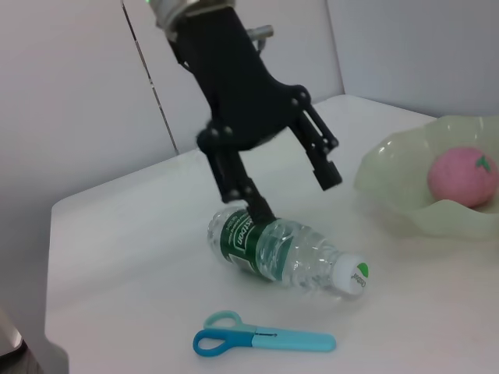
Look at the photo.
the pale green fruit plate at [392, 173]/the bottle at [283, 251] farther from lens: pale green fruit plate
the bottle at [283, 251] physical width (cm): 6
